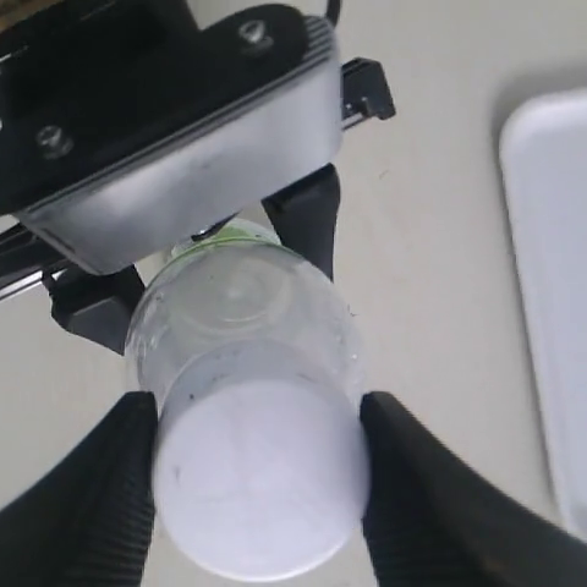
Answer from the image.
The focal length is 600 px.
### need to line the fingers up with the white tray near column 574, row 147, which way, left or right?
right

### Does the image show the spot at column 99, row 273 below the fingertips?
no

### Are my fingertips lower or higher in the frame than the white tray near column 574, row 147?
lower

